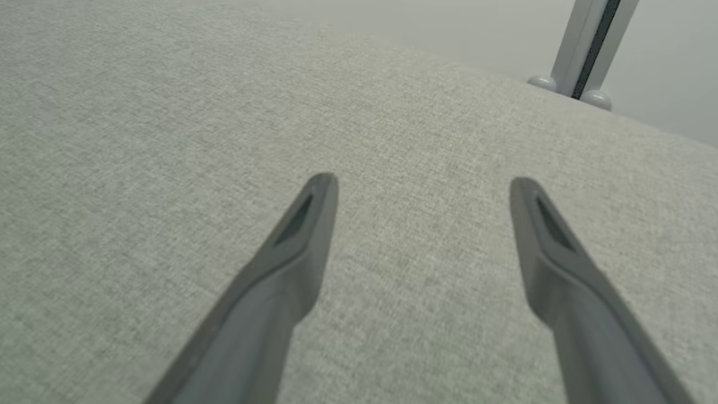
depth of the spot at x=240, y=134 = 19.9 cm
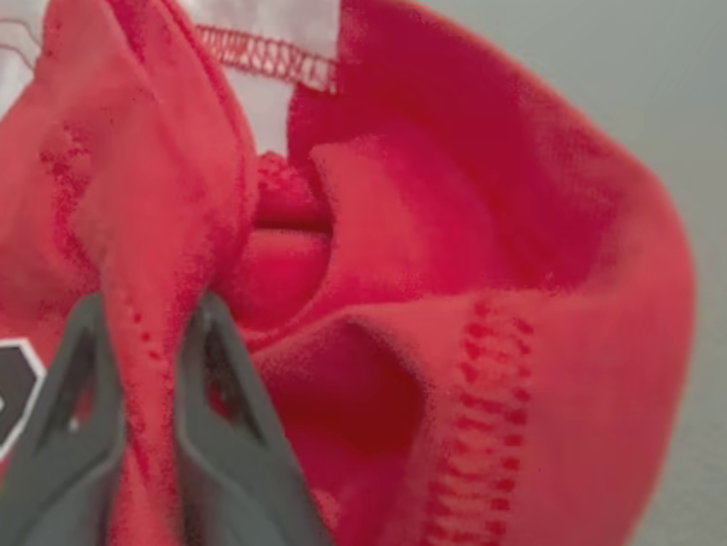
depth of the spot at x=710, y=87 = 108.8 cm
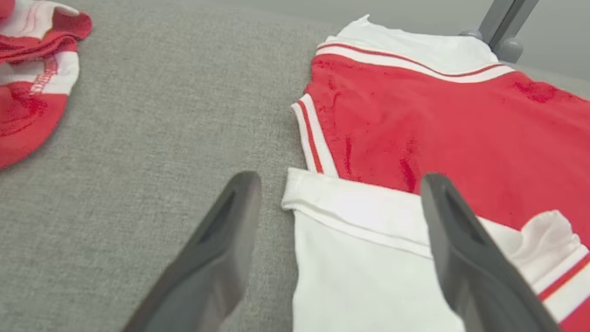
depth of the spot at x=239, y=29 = 31.0 cm
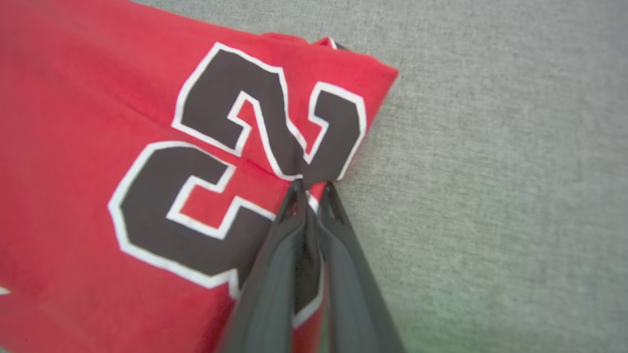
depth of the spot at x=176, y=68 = 9.7 cm
